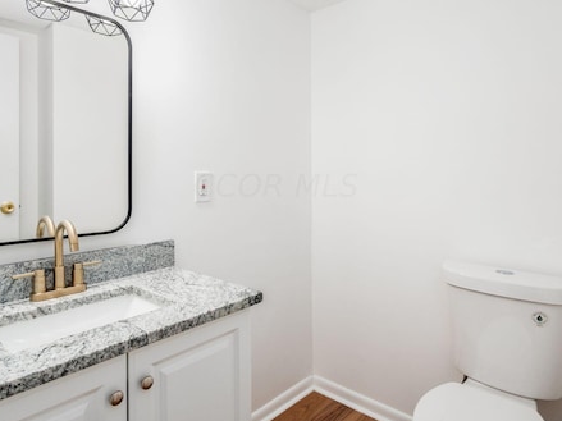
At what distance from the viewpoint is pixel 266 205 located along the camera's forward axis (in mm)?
2045

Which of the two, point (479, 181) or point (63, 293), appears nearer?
point (63, 293)

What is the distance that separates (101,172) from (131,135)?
18 cm

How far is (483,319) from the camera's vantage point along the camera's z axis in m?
1.56

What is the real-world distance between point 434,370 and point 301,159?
1.27m

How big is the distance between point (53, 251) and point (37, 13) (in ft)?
2.55

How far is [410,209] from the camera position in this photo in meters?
1.93

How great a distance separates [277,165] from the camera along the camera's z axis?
2085 millimetres

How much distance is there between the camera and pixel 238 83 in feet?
6.07

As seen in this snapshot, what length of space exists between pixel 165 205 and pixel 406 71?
1320 millimetres

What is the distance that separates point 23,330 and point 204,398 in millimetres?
550

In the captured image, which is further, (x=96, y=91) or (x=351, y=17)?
(x=351, y=17)

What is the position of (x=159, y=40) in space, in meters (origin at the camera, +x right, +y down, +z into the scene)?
(-0.49, -0.69, 1.51)

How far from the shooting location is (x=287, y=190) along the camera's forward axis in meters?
2.16

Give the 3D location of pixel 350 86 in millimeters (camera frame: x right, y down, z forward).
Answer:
(379, -689, 2088)

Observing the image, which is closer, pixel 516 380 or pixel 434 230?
pixel 516 380

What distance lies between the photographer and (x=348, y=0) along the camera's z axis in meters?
2.07

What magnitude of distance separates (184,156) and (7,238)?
2.34 ft

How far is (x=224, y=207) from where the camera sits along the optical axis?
1.84m

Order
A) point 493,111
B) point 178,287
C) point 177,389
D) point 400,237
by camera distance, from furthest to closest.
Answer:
1. point 400,237
2. point 493,111
3. point 178,287
4. point 177,389

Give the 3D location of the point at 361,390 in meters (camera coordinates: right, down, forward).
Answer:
(0.43, 0.97, 2.17)

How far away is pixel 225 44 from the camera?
1776 millimetres

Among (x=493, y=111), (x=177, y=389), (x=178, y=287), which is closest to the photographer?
(x=177, y=389)
